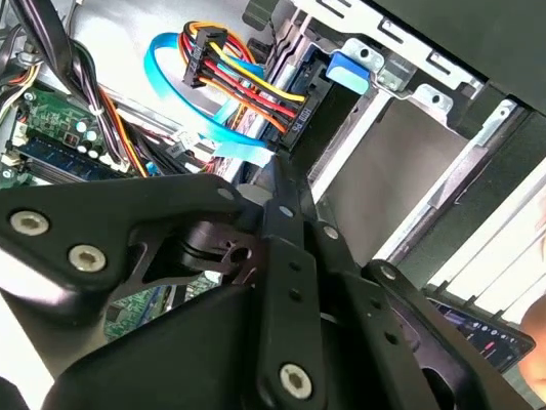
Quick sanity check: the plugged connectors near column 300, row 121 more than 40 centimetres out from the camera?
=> Nope.
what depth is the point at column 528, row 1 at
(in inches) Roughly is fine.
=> 5 inches.
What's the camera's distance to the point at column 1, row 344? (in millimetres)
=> 70 millimetres.
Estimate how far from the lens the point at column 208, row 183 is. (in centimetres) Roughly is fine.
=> 11 centimetres.
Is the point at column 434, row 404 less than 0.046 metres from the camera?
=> Nope.
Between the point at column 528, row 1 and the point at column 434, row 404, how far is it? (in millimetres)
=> 135 millimetres.
